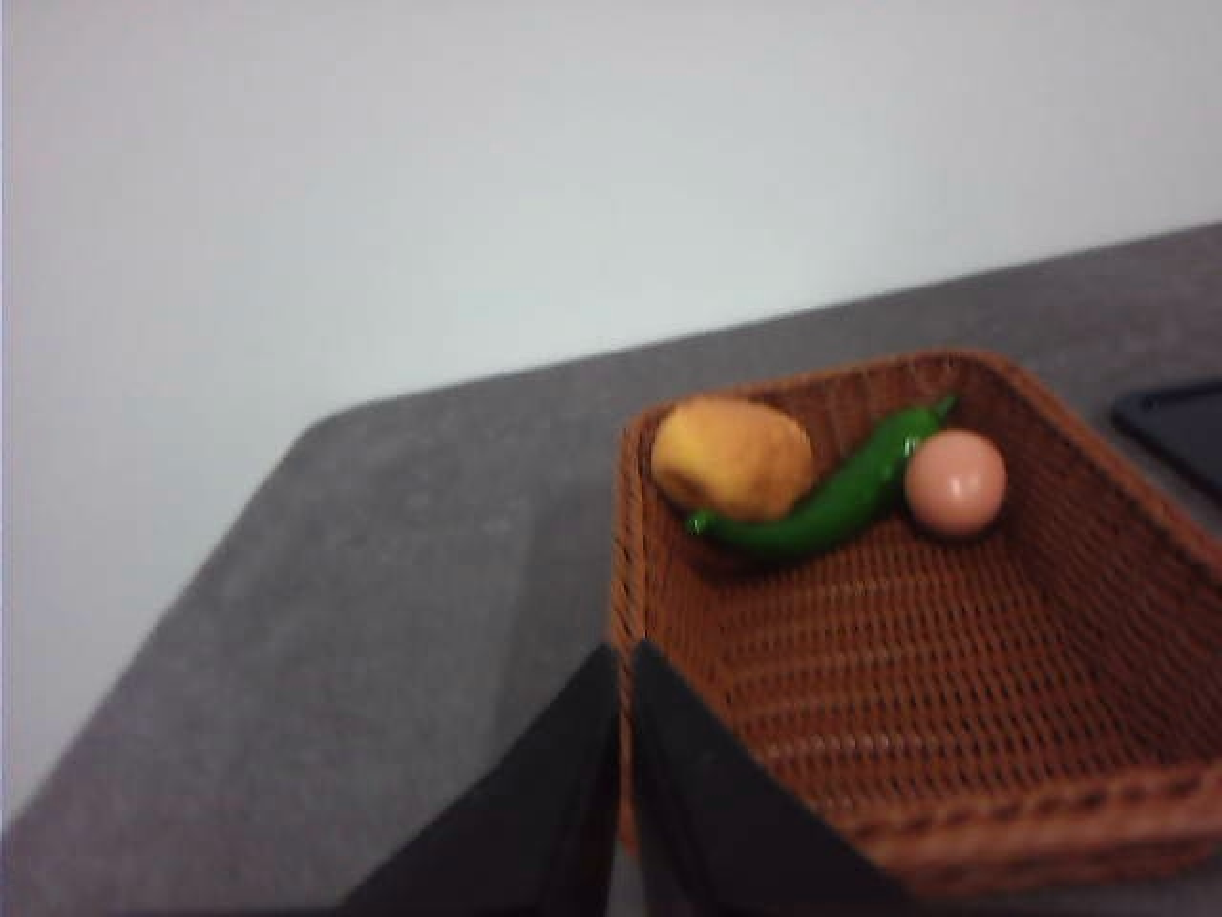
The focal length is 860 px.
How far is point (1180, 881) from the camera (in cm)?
24.4
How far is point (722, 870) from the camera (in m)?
0.071
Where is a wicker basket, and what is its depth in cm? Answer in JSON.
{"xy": [995, 707], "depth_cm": 30.6}
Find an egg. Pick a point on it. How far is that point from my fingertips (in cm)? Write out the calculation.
Where the fingertips would meet: pixel (632, 667), depth ~ 12.3 cm
Egg: pixel (957, 469), depth ~ 37.9 cm
Forward = object depth - fingertip depth = 37.9 - 12.3 = 25.6 cm
Right of the fingertips ~ 14.4 cm
Down from the fingertips ~ -2.6 cm
Straight-line distance = sqrt(forward**2 + right**2 + down**2) = sqrt(25.6**2 + 14.4**2 + (-2.6)**2) = 29.5 cm
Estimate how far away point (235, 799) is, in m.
0.356
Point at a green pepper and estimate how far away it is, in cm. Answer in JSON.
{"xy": [863, 488], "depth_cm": 40.7}
